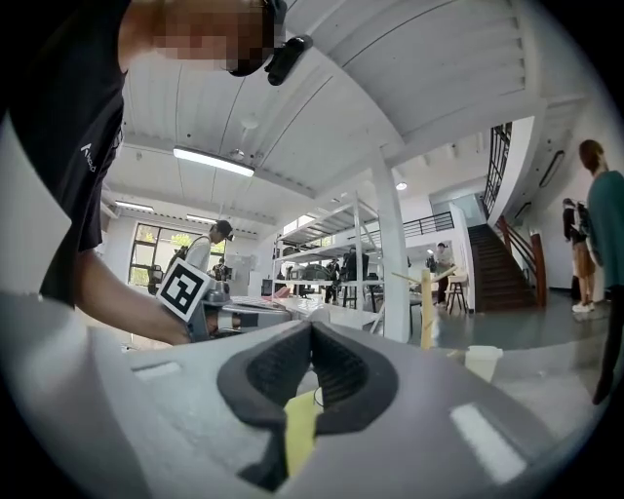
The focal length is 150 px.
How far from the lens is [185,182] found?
2.514m

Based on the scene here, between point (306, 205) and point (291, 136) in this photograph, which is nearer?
point (291, 136)

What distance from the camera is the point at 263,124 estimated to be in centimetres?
149.3

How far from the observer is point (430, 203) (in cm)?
307.8

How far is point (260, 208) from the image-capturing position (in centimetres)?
371.7

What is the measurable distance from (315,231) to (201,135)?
7.627 ft

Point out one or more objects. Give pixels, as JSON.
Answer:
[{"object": "cup", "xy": [482, 363]}]

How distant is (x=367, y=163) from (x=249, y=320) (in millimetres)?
2387

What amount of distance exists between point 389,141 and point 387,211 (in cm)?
101.9

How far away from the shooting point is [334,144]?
1.828m

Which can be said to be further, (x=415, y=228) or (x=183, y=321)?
(x=415, y=228)

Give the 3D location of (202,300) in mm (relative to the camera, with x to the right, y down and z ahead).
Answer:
(-157, 77, 175)

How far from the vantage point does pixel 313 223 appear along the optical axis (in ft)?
7.237

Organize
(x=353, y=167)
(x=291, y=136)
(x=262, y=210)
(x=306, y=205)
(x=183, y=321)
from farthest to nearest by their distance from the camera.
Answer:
(x=262, y=210) > (x=306, y=205) > (x=353, y=167) > (x=291, y=136) > (x=183, y=321)

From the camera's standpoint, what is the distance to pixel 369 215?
1803 mm

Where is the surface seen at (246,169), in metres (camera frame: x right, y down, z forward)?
(-1.073, -1.259, 2.100)

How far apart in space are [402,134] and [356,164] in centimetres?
80.4

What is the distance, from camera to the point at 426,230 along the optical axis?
3.159m
